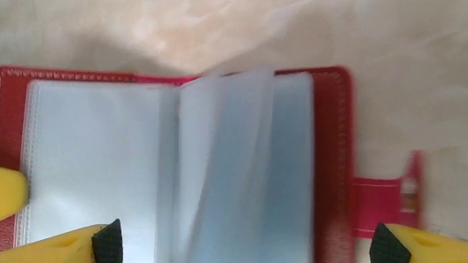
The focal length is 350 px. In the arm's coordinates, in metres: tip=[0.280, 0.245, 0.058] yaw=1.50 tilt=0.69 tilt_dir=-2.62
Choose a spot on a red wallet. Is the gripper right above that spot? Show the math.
Red wallet: at (351, 204)
Going straight down, the gripper lands at: (285, 218)
Error right in the image ≈ 0.021 m
Error up in the image ≈ 0.003 m
Image right, in the arm's axes = (cos(yaw), sin(yaw)) = (cos(1.50), sin(1.50)) = (0.071, 0.997)
Image up, in the arm's axes = (-sin(yaw), cos(yaw)) = (-0.997, 0.071)
Move = error right × image right + error up × image up = 0.021 × (0.071, 0.997) + 0.003 × (-0.997, 0.071) = (-0.002, 0.021) m
Target = tip + move = (0.280, 0.245) + (-0.002, 0.021) = (0.278, 0.266) m
Length of the move = √((-0.002)² + 0.021²) = 0.021 m
Lined up (within 0.02 m)? 0.021 ≥ 0.02, so no
